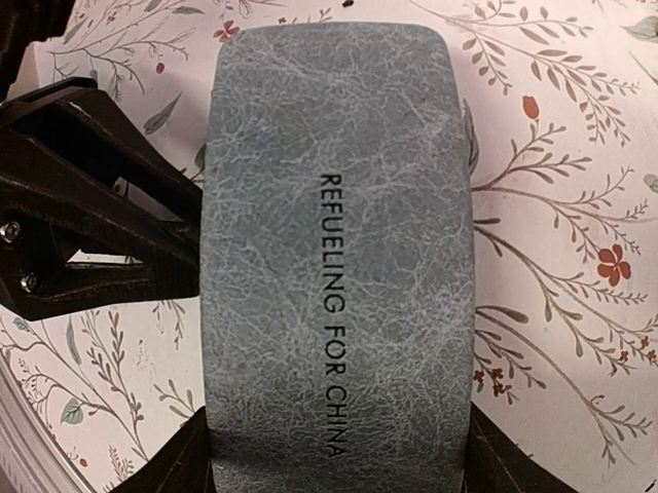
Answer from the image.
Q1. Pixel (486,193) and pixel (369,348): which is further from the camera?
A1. pixel (486,193)

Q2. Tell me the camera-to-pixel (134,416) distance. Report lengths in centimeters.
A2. 13.6

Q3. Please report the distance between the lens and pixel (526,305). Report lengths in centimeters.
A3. 9.9

